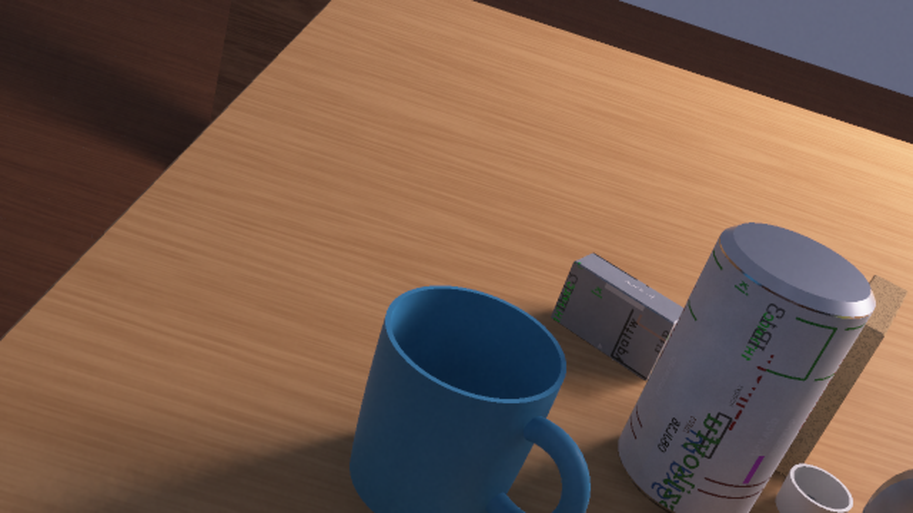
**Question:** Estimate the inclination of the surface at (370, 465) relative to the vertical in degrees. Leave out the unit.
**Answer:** 4

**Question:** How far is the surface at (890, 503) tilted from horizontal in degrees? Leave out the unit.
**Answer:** 90

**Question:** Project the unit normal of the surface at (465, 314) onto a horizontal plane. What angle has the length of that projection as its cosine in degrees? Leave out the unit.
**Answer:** 1

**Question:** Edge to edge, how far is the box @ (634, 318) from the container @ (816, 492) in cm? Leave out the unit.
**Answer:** 8.6

